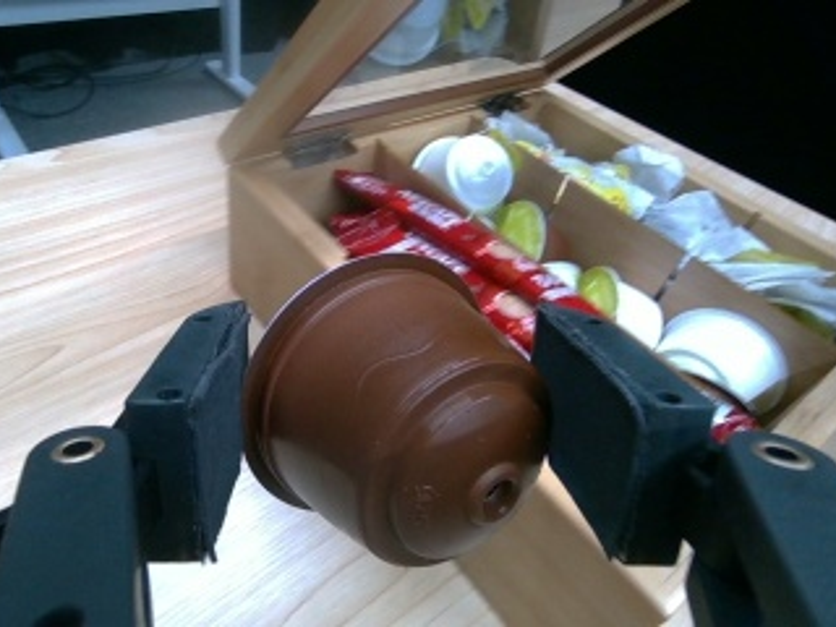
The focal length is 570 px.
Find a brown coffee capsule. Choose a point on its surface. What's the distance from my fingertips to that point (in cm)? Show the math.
Where the fingertips would meet: at (382, 351), depth ≈ 11.4 cm
Brown coffee capsule: at (398, 403), depth ≈ 6.9 cm
Ahead = object depth - fingertip depth = 6.9 - 11.4 = -4.5 cm
Right of the fingertips ≈ -0.2 cm
Down from the fingertips ≈ 0.3 cm
Distance = √(ahead² + right² + down²) = √((-4.5)² + (-0.2)² + 0.3²) = 4.5 cm
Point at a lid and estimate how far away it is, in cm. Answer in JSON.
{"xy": [523, 35], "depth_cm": 29.2}
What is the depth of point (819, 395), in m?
0.197
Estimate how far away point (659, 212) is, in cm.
30.0
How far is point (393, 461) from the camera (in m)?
0.067
